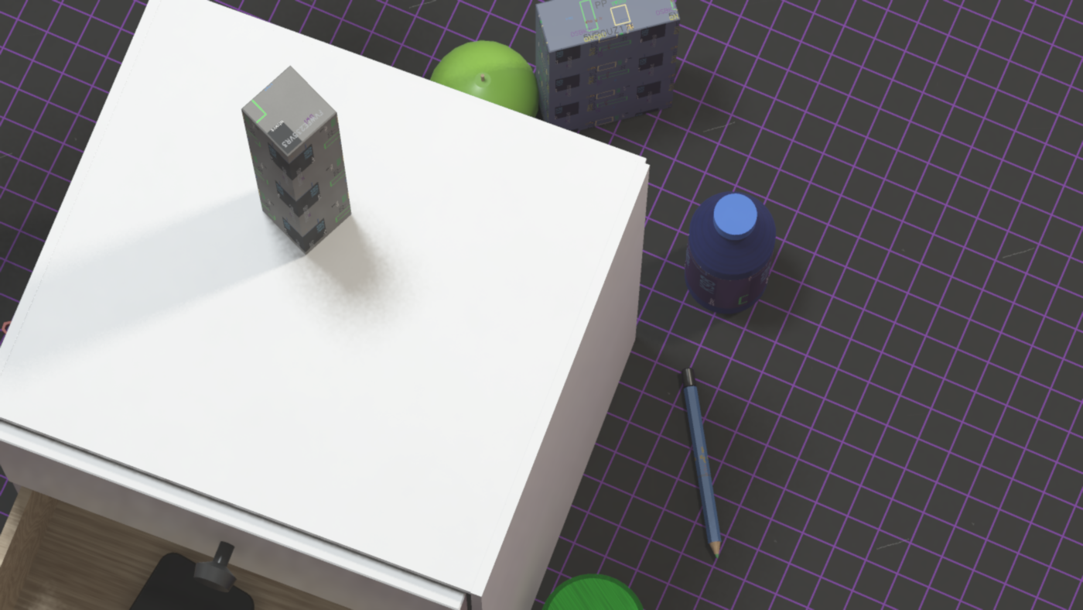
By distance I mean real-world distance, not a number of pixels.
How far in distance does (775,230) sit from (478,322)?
1.325 ft

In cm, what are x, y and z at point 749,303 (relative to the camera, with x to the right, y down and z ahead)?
(15.1, -0.1, 309.4)

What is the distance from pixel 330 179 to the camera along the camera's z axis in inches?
102.10

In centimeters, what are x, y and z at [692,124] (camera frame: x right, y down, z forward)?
(11.2, -13.3, 314.2)

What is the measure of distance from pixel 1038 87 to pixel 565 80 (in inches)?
14.68

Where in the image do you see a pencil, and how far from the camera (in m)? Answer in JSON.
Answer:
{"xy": [701, 459], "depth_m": 3.064}

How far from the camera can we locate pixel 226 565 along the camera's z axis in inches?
106.25

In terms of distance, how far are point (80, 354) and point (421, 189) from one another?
0.239 metres

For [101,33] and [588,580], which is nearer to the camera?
[588,580]

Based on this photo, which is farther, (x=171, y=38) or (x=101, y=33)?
(x=101, y=33)

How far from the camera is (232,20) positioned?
2725 millimetres

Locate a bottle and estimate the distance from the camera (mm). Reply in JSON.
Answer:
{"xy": [729, 252], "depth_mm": 2990}

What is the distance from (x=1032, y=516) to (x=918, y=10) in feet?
1.287

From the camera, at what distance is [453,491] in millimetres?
2641

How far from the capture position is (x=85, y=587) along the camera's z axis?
2.898 m

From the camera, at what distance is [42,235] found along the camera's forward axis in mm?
3119

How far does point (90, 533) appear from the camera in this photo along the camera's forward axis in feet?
9.541

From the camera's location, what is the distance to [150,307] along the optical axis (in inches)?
105.24

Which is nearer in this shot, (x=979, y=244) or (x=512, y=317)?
(x=512, y=317)
